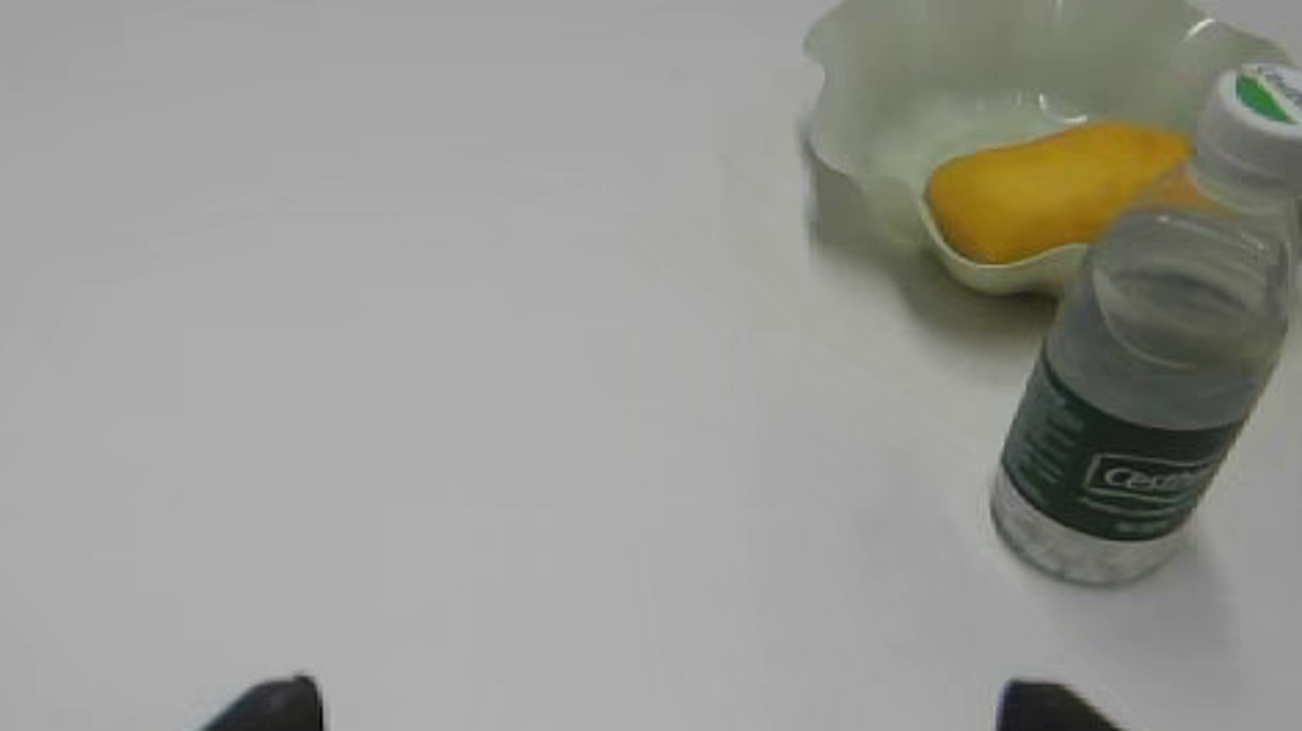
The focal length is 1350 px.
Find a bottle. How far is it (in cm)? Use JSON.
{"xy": [1165, 337], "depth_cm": 36.5}
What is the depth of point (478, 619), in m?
0.414
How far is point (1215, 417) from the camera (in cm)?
38.0
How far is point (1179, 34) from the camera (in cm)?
59.3
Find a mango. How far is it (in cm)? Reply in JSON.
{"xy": [1005, 202], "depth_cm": 50.5}
